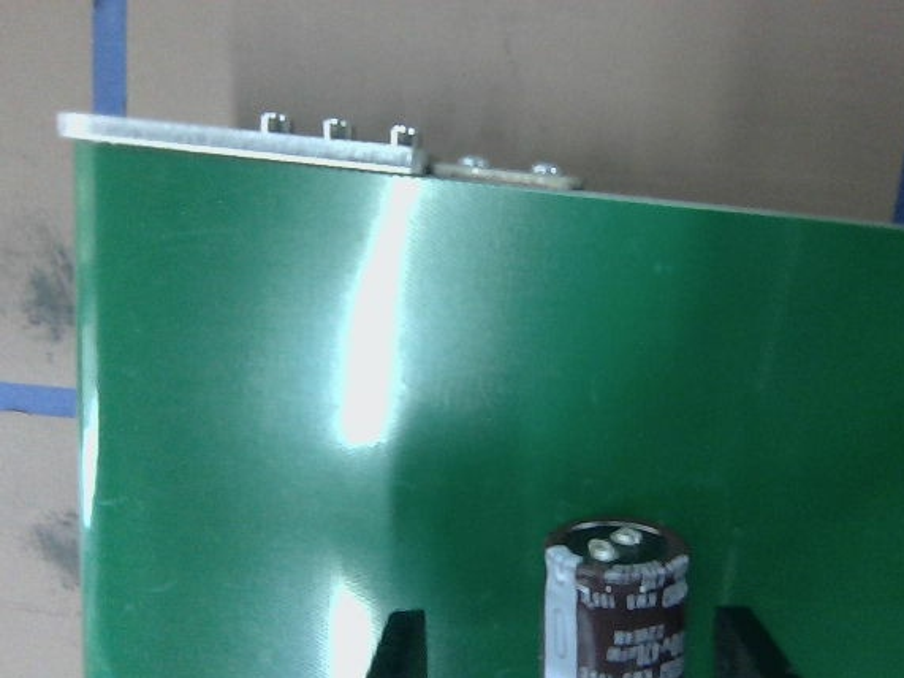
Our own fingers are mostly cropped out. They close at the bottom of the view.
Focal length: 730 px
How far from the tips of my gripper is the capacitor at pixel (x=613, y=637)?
1.3 centimeters
